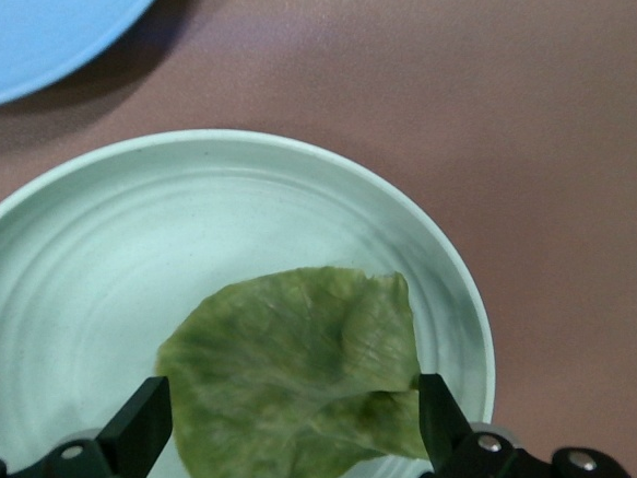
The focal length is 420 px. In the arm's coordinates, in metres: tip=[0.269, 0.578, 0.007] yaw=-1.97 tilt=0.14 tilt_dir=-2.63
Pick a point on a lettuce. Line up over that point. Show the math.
Lettuce: pixel (291, 368)
Spot straight below the gripper: (296, 381)
Gap right in the image ≈ -0.003 m
Gap up in the image ≈ 0.012 m
Image right, in the arm's axes = (cos(yaw), sin(yaw)) = (cos(-1.97), sin(-1.97)) = (-0.389, -0.921)
Image up, in the arm's axes = (-sin(yaw), cos(yaw)) = (0.921, -0.389)
Move = gap right × image right + gap up × image up = -0.003 × (-0.389, -0.921) + 0.012 × (0.921, -0.389) = (0.012, -0.002) m
Goal = tip + move = (0.269, 0.578) + (0.012, -0.002) = (0.281, 0.576) m
Length of the move = √(0.012² + (-0.002)²) = 0.012 m
Lined up before the move (within 0.02 m)? 0.012 < 0.02, so yes
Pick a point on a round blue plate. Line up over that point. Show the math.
Round blue plate: pixel (43, 18)
Spot straight below the gripper: (296, 381)
Gap right in the image ≈ -0.075 m
Gap up in the image ≈ 0.129 m
Image right, in the arm's axes = (cos(yaw), sin(yaw)) = (cos(-1.97), sin(-1.97)) = (-0.389, -0.921)
Image up, in the arm's axes = (-sin(yaw), cos(yaw)) = (0.921, -0.389)
Move = gap right × image right + gap up × image up = -0.075 × (-0.389, -0.921) + 0.129 × (0.921, -0.389) = (0.148, 0.019) m
Goal = tip + move = (0.269, 0.578) + (0.148, 0.019) = (0.417, 0.597) m
Length of the move = √(0.148² + 0.019²) = 0.149 m
Lined up before the move (within 0.02 m)? 0.149 ≥ 0.02, so no
